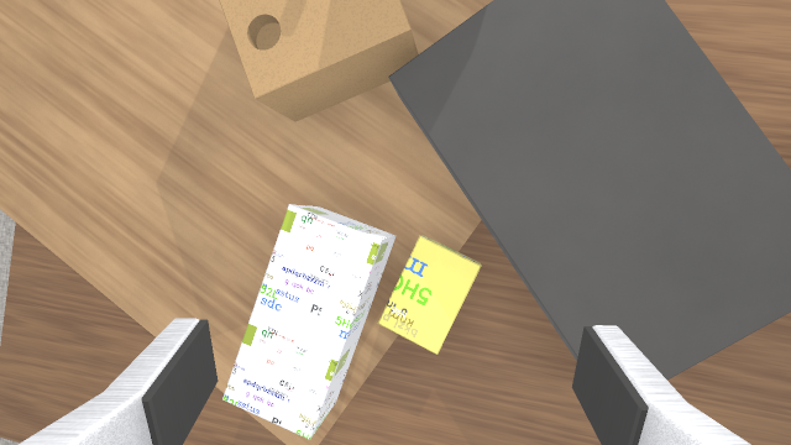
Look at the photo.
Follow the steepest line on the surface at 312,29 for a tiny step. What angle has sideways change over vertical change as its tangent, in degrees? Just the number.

90

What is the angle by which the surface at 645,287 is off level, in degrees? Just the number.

0

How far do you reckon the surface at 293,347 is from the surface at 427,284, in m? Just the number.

0.083

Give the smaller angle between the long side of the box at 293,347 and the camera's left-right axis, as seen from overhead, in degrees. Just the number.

70

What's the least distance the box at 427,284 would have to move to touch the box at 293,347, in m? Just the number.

0.010

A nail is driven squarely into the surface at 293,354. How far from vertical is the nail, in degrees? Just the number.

0

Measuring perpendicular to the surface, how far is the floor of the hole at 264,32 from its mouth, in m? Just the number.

0.010

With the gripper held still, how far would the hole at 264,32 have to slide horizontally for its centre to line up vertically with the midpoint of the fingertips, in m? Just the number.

0.159

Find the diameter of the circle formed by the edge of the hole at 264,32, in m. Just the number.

0.019

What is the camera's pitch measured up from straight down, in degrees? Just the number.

9

